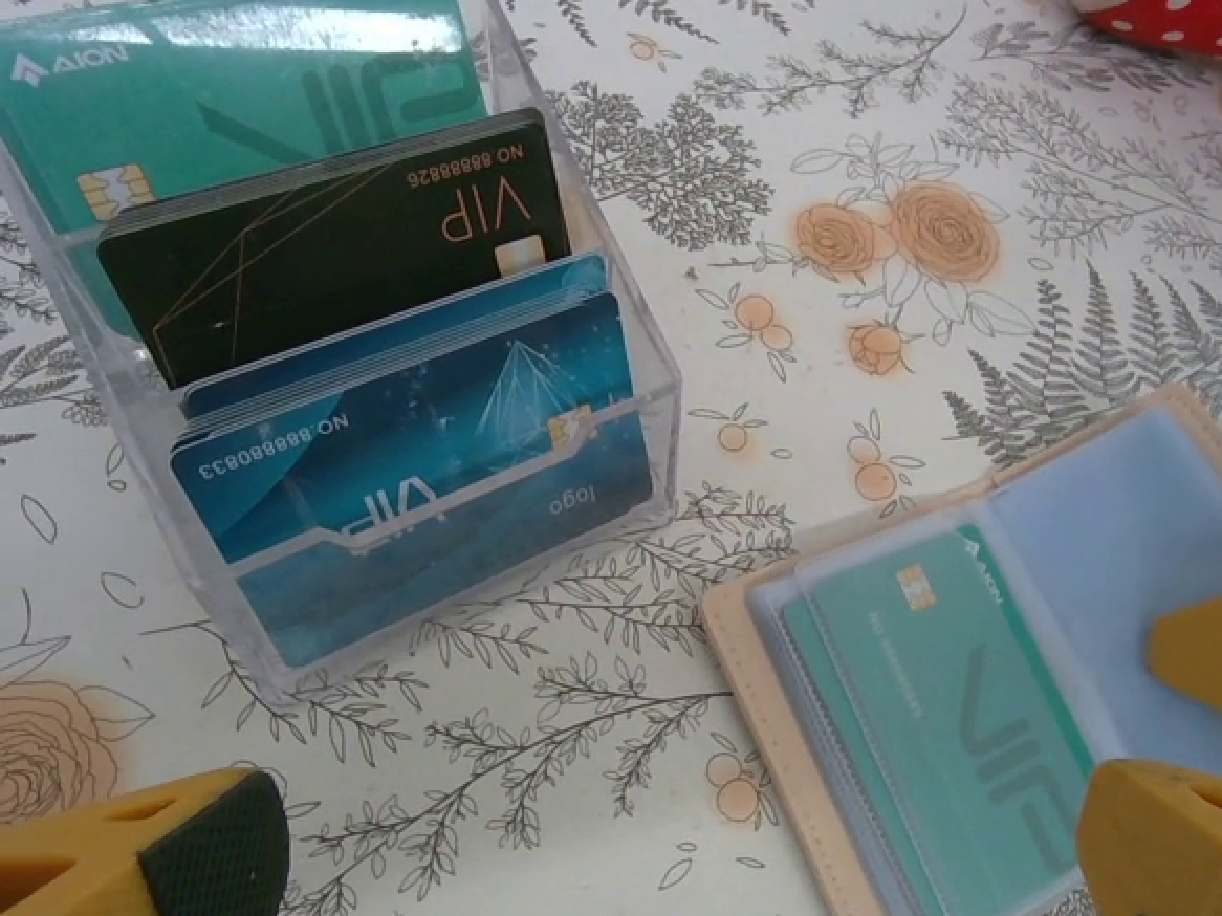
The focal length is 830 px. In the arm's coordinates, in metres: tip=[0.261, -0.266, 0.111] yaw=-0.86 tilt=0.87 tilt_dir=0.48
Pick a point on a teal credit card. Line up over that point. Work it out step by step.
Teal credit card: at (944, 730)
Spot straight below the gripper: (567, 826)
Error right in the picture ~ 0.092 m
Error up in the picture ~ 0.021 m
Picture right, in the arm's axes = (cos(yaw), sin(yaw)) = (cos(-0.86), sin(-0.86)) = (0.652, -0.758)
Picture up, in the arm's axes = (-sin(yaw), cos(yaw)) = (0.758, 0.652)
Move = error right * picture right + error up * picture up = 0.092 * (0.652, -0.758) + 0.021 * (0.758, 0.652) = (0.076, -0.056) m
New position = tip + move = (0.261, -0.266) + (0.076, -0.056) = (0.337, -0.322) m
Distance to move = sqrt(0.076**2 + (-0.056)**2) = 0.094 m
Lined up before the move (within 0.02 m)? 0.094 >= 0.02, so no
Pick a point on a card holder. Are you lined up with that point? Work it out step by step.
Card holder: at (1007, 690)
Spot straight below the gripper: (567, 826)
Error right in the picture ~ 0.111 m
Error up in the picture ~ 0.031 m
Picture right, in the arm's axes = (cos(yaw), sin(yaw)) = (cos(-0.86), sin(-0.86)) = (0.652, -0.758)
Picture up, in the arm's axes = (-sin(yaw), cos(yaw)) = (0.758, 0.652)
Move = error right * picture right + error up * picture up = 0.111 * (0.652, -0.758) + 0.031 * (0.758, 0.652) = (0.096, -0.064) m
New position = tip + move = (0.261, -0.266) + (0.096, -0.064) = (0.357, -0.330) m
Distance to move = sqrt(0.096**2 + (-0.064)**2) = 0.115 m
Lined up (within 0.02 m)? 0.115 >= 0.02, so no
